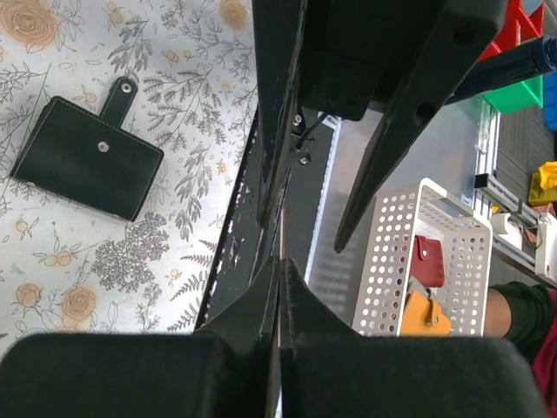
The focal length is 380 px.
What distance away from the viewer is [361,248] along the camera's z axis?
552 millimetres

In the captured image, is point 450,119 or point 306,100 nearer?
point 306,100

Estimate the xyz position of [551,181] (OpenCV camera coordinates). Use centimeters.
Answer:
(206.3, -20.8, 276.2)

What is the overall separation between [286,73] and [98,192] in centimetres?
24.5

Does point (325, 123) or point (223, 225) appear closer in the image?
point (223, 225)

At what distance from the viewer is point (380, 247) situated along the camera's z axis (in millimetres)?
535

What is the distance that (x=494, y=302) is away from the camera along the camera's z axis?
0.85 m

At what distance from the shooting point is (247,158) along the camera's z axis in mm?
453

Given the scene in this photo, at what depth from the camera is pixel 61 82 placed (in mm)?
343

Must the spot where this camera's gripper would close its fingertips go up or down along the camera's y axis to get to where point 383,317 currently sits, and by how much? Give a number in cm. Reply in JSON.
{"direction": "down", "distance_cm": 12.2}

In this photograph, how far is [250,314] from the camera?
8.4 centimetres

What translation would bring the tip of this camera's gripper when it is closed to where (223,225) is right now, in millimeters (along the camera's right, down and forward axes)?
(-63, -1, 279)

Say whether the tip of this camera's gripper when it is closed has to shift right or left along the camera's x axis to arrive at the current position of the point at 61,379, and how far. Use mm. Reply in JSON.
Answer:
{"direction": "left", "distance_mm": 19}

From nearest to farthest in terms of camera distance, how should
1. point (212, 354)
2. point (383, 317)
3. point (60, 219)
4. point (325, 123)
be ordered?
point (212, 354)
point (60, 219)
point (383, 317)
point (325, 123)

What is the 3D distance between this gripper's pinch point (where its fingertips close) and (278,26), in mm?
93

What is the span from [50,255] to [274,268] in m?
0.28

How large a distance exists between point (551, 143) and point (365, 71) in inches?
156.05

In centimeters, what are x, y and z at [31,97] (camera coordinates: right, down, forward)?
(-21.5, -9.8, 32.9)

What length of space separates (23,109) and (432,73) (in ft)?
1.10

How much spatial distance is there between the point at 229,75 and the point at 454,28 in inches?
13.87

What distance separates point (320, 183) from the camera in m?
0.51

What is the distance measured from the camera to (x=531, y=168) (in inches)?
117.12

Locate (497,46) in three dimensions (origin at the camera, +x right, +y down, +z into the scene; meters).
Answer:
(0.447, -0.331, 0.751)

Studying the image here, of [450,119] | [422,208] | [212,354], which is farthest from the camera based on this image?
[450,119]

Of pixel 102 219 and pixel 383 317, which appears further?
pixel 383 317

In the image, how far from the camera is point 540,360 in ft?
2.98

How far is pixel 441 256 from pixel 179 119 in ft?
1.63
